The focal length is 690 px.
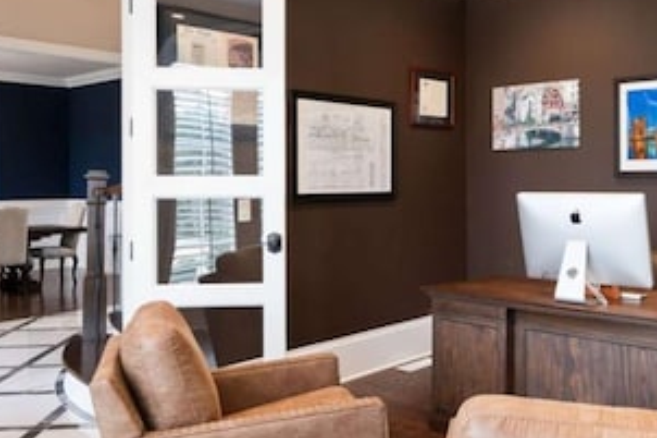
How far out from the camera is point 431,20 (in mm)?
5073

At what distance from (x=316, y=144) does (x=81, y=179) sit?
7342mm

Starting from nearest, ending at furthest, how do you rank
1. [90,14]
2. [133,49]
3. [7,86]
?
[133,49]
[90,14]
[7,86]

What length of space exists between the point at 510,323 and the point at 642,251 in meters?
0.71

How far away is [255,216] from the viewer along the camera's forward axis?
348cm

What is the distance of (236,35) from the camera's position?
3445 millimetres

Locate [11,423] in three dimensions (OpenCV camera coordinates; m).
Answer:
(-1.62, 1.04, 3.91)

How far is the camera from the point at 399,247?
4.93 m

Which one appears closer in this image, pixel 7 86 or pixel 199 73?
pixel 199 73

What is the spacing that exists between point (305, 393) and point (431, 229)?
271cm

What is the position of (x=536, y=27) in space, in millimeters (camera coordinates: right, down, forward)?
(1554, -1430, 4909)

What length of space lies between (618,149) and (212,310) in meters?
2.87

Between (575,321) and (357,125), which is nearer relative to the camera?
(575,321)

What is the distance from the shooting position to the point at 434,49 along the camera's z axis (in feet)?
16.7

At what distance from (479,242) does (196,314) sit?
2653mm

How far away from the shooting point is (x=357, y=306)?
15.3ft

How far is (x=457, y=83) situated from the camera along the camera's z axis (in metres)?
5.33

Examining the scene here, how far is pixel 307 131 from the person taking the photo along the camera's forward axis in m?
4.29

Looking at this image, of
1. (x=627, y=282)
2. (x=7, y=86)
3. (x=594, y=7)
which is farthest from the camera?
(x=7, y=86)

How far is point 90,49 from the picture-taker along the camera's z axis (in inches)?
256

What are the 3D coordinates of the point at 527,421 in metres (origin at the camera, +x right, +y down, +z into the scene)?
(0.39, 0.39, 1.35)

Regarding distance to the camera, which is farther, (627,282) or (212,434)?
(627,282)

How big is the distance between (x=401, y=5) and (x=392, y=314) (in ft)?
7.24
